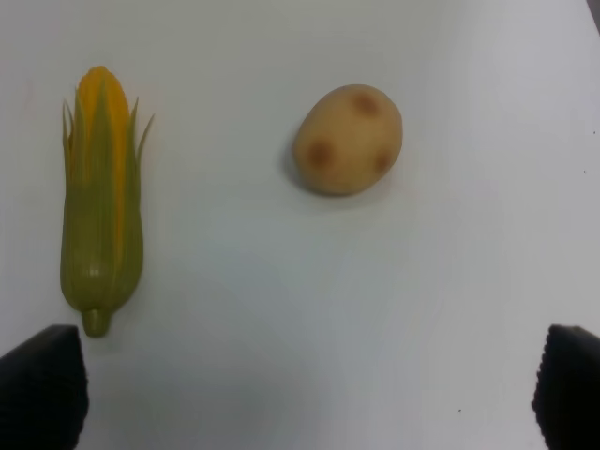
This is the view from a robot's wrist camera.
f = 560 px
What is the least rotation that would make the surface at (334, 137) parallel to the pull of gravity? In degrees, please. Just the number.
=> 67
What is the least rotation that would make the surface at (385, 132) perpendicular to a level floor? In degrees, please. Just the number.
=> 44
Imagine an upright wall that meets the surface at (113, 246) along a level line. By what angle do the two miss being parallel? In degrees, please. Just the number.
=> 46
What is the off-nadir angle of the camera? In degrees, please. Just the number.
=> 25
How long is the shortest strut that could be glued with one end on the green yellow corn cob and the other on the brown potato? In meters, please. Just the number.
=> 0.105
